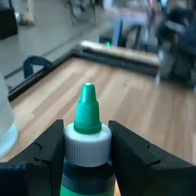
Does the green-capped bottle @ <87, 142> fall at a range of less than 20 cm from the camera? Yes
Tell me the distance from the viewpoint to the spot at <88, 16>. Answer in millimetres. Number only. 4502
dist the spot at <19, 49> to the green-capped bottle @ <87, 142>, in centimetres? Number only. 302.6
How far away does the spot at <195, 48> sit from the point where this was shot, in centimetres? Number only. 33.8
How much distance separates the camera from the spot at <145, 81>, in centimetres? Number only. 56.6
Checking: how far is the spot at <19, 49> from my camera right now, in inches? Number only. 106.7
